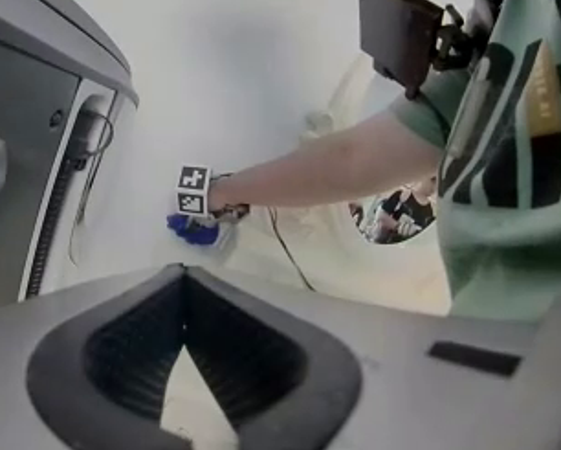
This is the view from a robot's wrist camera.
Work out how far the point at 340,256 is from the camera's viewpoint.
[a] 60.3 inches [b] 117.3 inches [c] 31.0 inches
c
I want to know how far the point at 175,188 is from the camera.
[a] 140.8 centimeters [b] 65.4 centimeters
b
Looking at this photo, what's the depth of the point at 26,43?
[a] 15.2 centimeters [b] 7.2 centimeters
b
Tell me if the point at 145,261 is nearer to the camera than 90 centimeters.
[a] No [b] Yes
b
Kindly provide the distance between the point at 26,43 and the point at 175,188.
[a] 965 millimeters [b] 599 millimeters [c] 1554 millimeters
b
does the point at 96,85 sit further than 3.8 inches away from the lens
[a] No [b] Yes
b
